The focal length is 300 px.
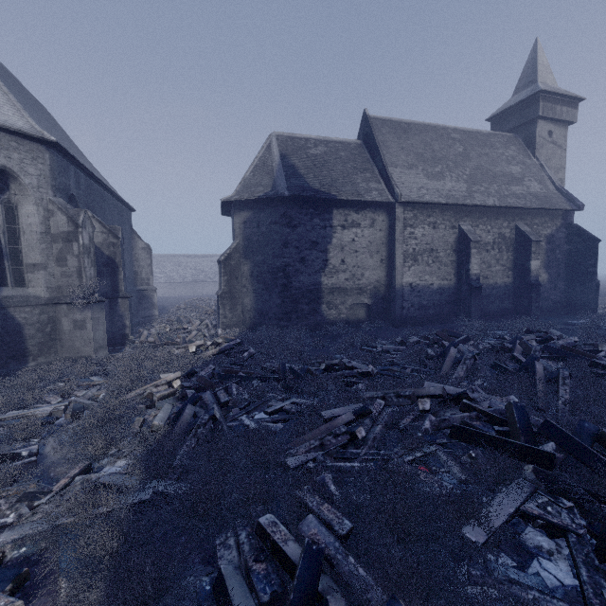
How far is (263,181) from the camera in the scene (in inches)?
642

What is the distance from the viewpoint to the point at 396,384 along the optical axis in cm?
723

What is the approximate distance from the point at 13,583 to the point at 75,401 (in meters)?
4.94

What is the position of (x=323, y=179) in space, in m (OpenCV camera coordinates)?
(1.11, -6.71, 16.45)

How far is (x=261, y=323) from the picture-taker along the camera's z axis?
16703 mm

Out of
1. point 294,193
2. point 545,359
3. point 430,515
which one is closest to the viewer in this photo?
point 430,515

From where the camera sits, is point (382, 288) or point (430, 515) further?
point (382, 288)

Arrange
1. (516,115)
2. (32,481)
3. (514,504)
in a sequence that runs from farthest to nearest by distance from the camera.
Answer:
1. (516,115)
2. (32,481)
3. (514,504)

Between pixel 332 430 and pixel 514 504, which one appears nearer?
pixel 514 504

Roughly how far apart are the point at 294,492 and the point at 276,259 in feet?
43.3

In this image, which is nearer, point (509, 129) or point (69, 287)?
point (69, 287)

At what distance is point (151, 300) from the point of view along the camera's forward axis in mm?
20688

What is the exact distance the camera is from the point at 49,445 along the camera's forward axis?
5387 mm

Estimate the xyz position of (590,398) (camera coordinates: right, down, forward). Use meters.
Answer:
(5.68, 1.88, 5.98)

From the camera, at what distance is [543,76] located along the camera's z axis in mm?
22141

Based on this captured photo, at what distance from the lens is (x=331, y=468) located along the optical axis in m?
4.06

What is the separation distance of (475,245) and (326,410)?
49.6 ft

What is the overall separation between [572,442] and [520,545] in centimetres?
178

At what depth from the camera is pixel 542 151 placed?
21.9 meters

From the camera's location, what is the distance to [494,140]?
71.4 ft

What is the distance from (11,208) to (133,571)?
1166 cm

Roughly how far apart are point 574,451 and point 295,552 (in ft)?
13.1

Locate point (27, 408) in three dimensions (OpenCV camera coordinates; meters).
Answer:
(-6.20, 2.38, 6.82)
